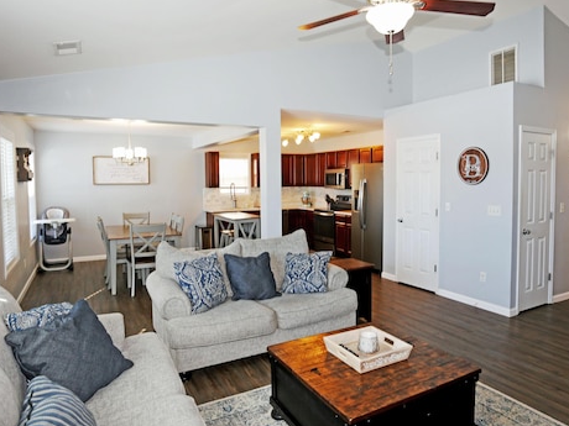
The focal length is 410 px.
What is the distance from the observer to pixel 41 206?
7513 mm

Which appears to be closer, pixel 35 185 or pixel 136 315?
pixel 136 315

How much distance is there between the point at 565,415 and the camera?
2.48 metres

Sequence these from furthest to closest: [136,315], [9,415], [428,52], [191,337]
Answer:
[428,52] → [136,315] → [191,337] → [9,415]

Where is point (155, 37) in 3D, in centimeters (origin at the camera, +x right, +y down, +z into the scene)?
(-111, -152, 355)

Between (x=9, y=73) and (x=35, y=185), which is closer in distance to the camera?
(x=9, y=73)

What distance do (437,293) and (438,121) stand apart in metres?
2.18

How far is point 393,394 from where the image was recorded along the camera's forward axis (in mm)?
1984

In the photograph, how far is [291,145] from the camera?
9.58 meters

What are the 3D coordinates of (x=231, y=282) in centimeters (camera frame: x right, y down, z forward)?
(-45, 60, 363)

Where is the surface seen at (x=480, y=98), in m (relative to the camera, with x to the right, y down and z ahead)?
(2.23, -1.31, 4.45)

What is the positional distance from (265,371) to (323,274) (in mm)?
1009

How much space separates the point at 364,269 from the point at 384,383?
2.03m

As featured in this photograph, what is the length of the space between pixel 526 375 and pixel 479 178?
2.26m

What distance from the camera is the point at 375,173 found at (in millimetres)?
6215

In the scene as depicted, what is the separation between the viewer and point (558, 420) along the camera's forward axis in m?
2.44

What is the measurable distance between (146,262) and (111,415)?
4.07 meters

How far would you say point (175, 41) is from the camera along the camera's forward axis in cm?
380

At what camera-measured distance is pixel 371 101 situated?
5.68 meters

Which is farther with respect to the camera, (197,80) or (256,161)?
(256,161)

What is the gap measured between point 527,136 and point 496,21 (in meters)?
1.54

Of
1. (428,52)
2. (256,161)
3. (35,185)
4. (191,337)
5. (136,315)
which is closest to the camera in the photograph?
(191,337)

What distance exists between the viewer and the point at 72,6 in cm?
258
